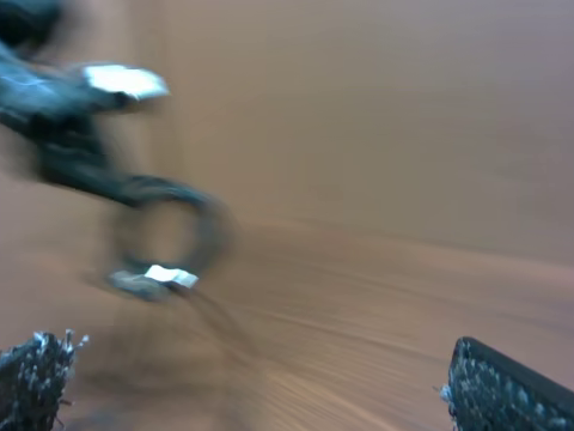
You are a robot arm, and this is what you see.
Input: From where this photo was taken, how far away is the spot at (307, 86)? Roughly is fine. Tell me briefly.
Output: The spot at (307, 86) lies at roughly 737 millimetres from the camera.
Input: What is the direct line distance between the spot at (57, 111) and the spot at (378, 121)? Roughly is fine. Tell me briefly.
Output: The spot at (57, 111) and the spot at (378, 121) are 509 millimetres apart.
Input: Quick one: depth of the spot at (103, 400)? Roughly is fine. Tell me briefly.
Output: The distance from the camera to the spot at (103, 400) is 385 millimetres.
